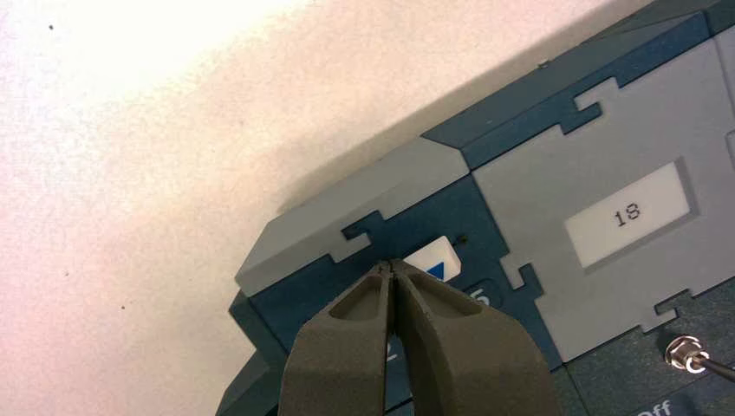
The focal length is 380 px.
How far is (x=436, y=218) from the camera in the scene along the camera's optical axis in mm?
145

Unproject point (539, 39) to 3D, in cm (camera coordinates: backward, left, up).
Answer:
(-21.5, -10.0, 9.9)

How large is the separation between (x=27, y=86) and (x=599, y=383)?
12.89 inches

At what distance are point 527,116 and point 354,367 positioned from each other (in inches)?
4.41

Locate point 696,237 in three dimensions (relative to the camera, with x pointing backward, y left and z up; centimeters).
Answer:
(-15.6, -13.9, -1.1)

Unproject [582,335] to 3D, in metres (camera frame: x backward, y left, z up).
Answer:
(-0.164, -0.095, -0.055)

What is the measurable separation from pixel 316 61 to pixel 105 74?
115 millimetres

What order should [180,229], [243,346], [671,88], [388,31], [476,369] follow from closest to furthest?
[476,369] → [671,88] → [388,31] → [180,229] → [243,346]

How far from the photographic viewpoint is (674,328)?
0.545 ft

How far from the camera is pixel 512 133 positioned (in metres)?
0.139

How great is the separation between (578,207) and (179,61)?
0.211 m

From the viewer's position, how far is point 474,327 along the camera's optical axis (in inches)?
3.22

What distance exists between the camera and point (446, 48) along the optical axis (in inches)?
8.36

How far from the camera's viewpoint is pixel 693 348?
0.165m

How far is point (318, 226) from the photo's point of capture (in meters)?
0.147

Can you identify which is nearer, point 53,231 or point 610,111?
point 610,111

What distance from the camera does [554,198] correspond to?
14.7 cm

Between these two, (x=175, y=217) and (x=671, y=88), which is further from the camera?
(x=175, y=217)

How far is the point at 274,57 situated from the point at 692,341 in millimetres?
248

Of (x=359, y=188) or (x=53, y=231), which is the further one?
(x=53, y=231)

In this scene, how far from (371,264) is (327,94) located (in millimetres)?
113

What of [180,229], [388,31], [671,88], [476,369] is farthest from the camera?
[180,229]

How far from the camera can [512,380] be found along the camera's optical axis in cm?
6.9
